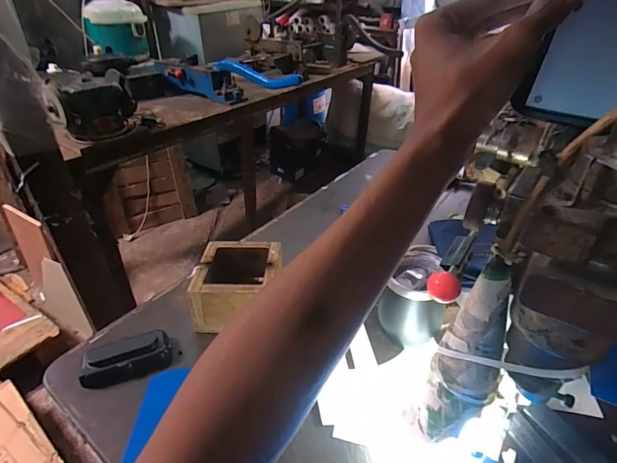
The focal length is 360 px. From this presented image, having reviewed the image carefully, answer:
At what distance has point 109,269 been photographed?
1.198m

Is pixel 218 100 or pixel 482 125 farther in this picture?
pixel 218 100

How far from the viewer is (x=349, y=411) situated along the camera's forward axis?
16.99 inches

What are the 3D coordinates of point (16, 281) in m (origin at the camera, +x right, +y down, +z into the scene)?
(-1.477, 0.252, 1.832)

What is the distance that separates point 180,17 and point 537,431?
8.473 ft

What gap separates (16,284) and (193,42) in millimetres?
1687

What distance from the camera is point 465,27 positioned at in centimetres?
23.9

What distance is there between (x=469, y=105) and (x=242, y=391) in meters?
0.198

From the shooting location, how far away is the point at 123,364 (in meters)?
0.469

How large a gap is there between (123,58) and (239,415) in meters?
1.787

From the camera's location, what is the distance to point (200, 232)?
87.81 inches

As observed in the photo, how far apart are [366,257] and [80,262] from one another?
1136 mm

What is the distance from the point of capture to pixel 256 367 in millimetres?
177

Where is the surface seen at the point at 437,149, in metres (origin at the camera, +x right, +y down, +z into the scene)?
(0.076, -0.048, 0.213)

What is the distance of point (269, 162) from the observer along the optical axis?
280.3 centimetres

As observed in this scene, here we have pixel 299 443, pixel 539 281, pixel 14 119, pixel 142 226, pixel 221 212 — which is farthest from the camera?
pixel 221 212

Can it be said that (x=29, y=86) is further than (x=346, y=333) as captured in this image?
Yes

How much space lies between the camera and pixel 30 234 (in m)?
1.762

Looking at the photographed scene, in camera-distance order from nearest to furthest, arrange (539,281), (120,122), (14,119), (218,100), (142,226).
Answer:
(539,281) → (14,119) → (120,122) → (218,100) → (142,226)

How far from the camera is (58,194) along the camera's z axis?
38.70 inches

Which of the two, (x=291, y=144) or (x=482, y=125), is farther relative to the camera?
(x=291, y=144)

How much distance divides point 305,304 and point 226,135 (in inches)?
99.12

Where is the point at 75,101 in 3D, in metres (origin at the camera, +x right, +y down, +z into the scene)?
(-0.697, -0.387, 1.082)
